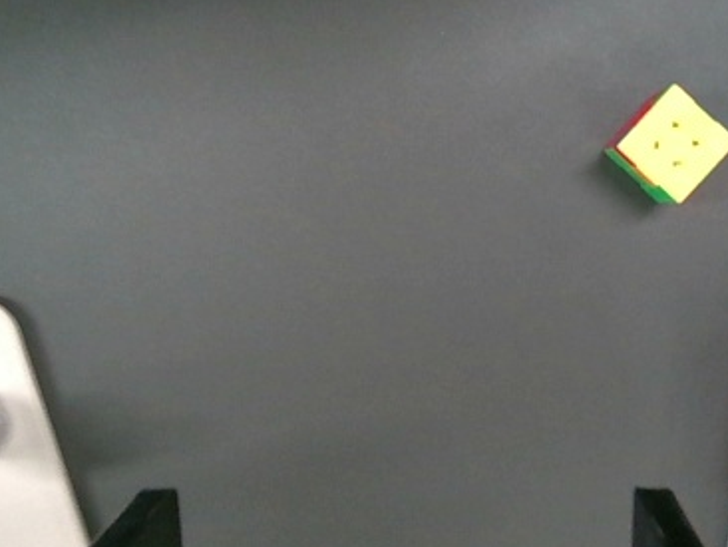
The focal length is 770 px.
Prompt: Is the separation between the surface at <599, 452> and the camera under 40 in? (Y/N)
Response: Y.

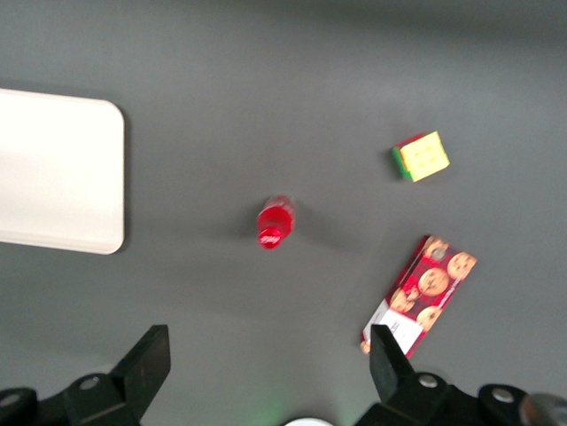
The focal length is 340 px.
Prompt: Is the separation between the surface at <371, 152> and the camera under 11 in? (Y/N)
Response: N.

